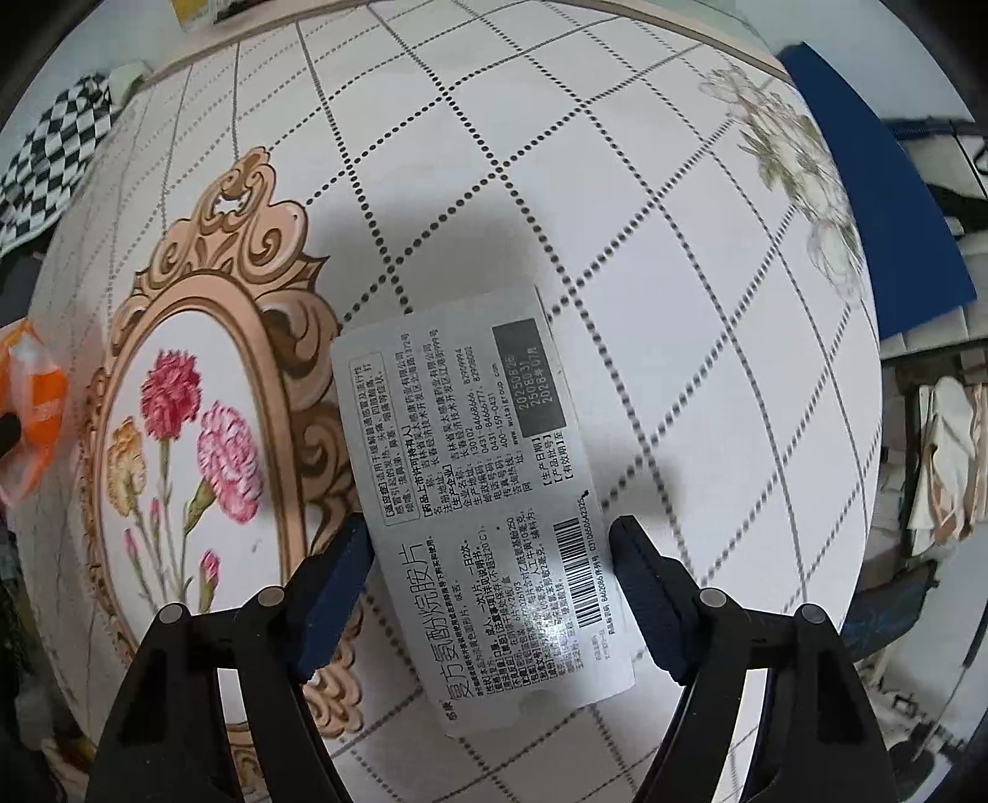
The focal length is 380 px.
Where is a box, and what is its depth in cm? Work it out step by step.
Position in the image: (475, 512)
Edge pixels: (373, 545), (592, 482)
Size in pixels = sqrt((592 - 373)^2 + (545 - 482)^2) = 228 px
True size: about 6.4 cm
Depth = focal length * true size / size in pixels = 380 * 6.4 / 228 = 10.7 cm
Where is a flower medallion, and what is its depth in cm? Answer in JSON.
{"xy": [184, 445], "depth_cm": 11.2}
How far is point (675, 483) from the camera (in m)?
0.110
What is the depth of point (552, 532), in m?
0.101
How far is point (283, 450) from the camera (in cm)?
11.3
